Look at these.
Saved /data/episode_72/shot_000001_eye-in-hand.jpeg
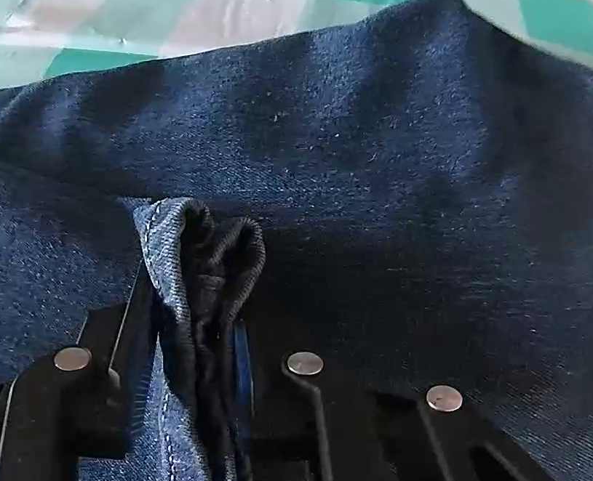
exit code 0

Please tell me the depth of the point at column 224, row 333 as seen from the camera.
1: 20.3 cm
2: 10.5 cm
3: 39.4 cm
2
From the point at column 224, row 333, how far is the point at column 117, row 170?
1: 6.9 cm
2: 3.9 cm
1
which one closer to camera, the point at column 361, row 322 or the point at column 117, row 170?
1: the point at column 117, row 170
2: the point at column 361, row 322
2
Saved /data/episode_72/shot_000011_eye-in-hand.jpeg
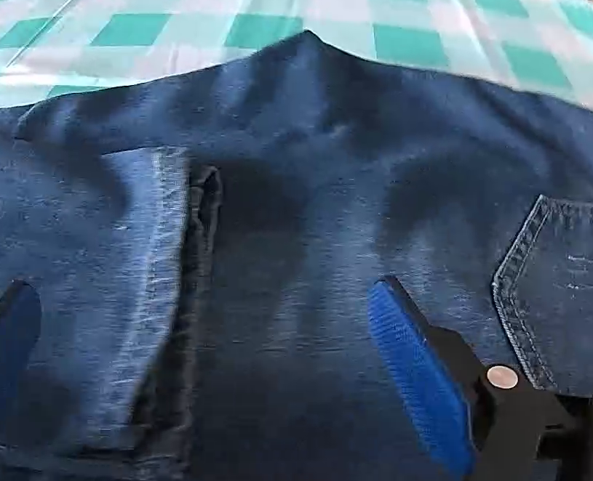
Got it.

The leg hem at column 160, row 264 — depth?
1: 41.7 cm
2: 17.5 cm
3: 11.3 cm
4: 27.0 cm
2
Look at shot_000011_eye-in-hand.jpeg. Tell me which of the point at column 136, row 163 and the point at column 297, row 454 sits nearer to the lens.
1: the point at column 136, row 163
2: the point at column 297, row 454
2
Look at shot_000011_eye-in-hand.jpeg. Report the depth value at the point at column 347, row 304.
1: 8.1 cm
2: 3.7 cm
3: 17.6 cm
3
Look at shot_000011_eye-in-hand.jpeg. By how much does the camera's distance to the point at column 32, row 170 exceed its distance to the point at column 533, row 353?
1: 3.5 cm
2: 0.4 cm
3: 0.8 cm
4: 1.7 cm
1
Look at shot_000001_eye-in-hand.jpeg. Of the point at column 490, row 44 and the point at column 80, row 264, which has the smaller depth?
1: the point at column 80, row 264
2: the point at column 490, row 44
1
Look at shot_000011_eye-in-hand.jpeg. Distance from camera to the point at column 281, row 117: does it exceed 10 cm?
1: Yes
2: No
1
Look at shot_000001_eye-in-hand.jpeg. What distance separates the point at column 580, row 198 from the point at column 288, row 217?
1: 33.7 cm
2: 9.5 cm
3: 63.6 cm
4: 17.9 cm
2
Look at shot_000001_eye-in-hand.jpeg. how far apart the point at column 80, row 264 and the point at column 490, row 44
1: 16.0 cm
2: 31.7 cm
1
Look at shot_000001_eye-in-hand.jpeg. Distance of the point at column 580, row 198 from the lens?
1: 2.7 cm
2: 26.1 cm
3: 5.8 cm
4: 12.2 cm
4
